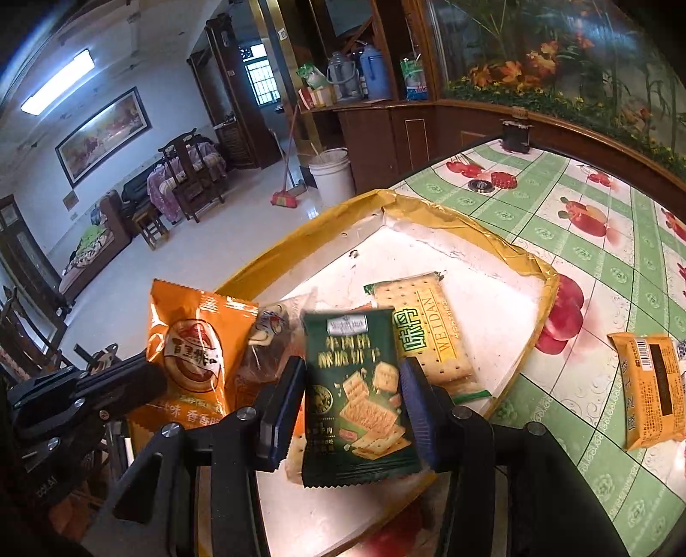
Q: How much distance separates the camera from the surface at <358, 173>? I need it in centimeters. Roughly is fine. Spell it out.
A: One hundred sixty-one centimetres
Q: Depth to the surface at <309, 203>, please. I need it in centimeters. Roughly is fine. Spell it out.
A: Two hundred five centimetres
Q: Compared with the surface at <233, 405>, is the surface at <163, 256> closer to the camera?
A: No
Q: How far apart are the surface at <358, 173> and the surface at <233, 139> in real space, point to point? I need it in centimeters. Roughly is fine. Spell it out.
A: Two hundred eighty-five centimetres
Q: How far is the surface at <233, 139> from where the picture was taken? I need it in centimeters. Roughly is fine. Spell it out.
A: Three hundred eighteen centimetres
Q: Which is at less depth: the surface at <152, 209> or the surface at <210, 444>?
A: The surface at <210, 444>
